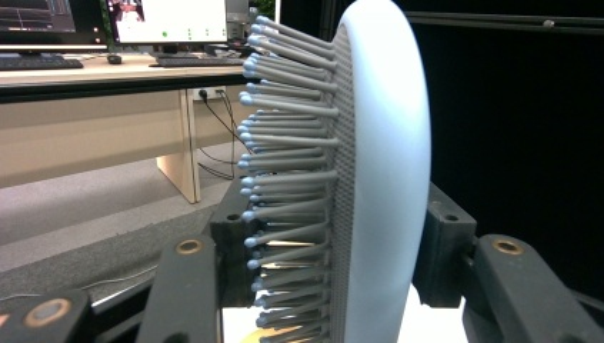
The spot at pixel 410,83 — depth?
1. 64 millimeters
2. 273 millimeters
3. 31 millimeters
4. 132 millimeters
1.

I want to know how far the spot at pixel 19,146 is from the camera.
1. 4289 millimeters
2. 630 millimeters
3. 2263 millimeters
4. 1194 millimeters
4.

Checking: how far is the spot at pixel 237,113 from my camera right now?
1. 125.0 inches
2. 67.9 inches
2.

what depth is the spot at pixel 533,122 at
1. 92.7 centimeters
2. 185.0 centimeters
1.

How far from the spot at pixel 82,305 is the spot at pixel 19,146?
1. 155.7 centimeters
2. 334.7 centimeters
1.

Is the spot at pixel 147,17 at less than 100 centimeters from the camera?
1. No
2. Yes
1.

